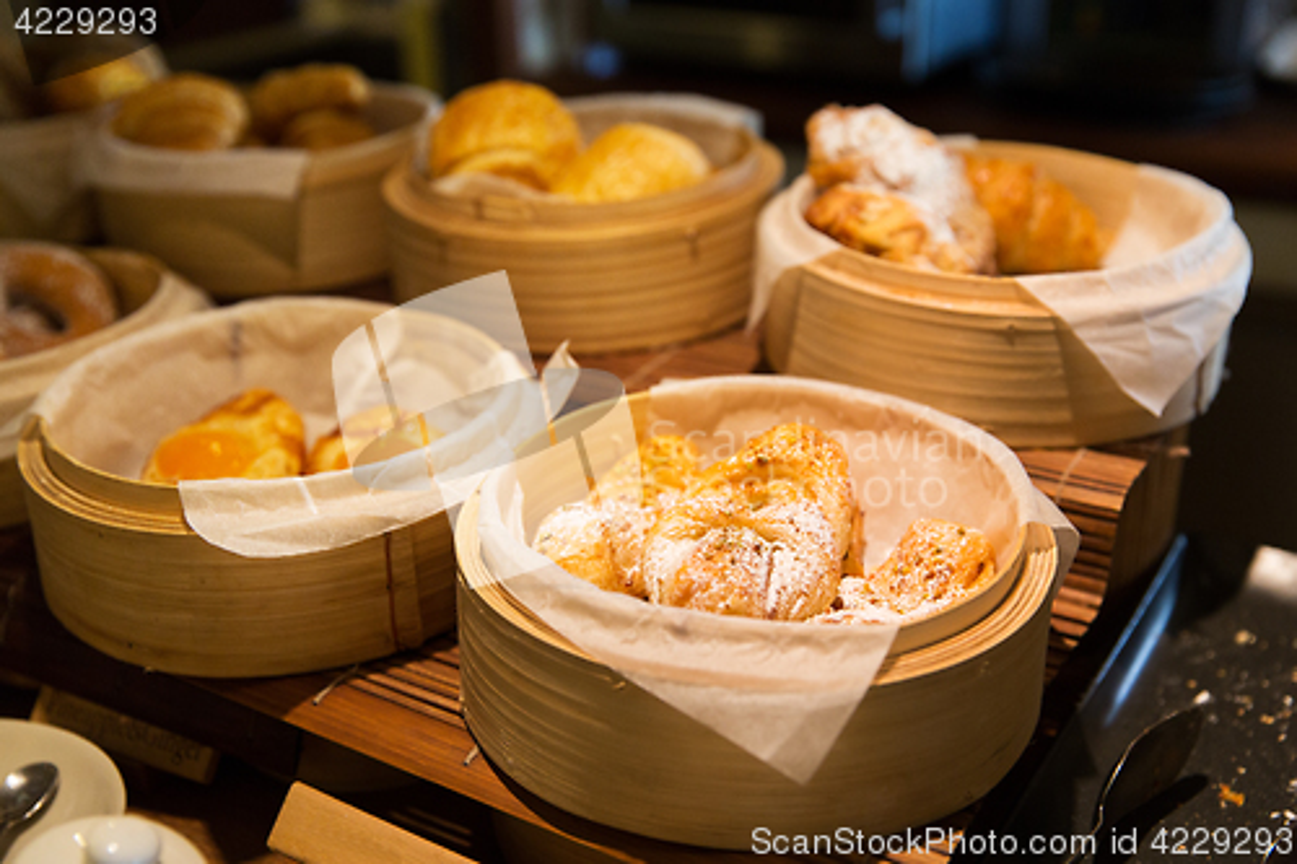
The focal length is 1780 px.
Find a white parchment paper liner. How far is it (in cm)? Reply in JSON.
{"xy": [743, 652], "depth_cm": 57.4}
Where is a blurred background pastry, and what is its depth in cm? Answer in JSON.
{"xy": [634, 164], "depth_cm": 89.4}
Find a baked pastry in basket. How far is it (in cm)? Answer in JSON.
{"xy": [896, 193], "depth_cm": 81.8}
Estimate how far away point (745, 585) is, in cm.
61.3
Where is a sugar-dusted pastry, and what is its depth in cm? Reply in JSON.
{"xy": [758, 530], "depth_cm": 63.8}
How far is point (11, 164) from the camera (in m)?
1.03
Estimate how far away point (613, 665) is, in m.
0.58
